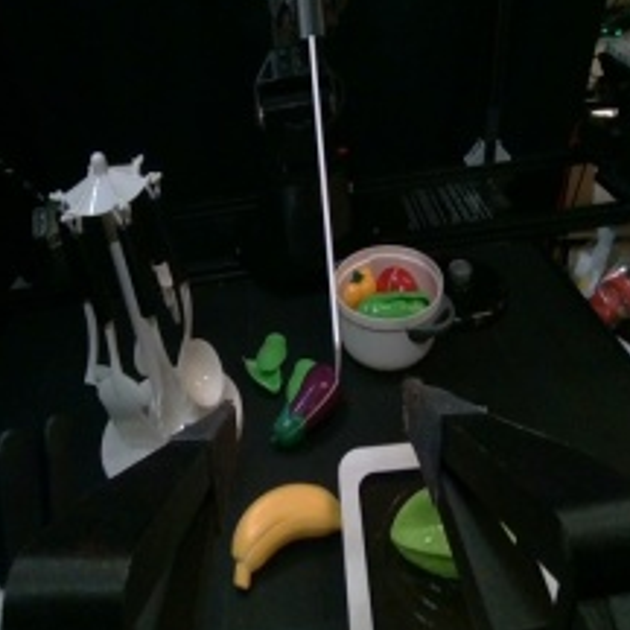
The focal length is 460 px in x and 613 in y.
Work out whether the eggplant seen at x=313, y=401 or the banana seen at x=284, y=517 is the more distant one.
eggplant
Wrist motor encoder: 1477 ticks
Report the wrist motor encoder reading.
1477 ticks
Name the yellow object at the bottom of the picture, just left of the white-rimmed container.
a toy banana
Are the camera and point x=526, y=360 separated by more than 0.2 metres? (Y/N)
Y
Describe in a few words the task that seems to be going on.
sorting toy fruit and vegetables
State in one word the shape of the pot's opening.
round
Which is the closer of the two, point x=74, y=374 or point x=132, y=427?
point x=132, y=427
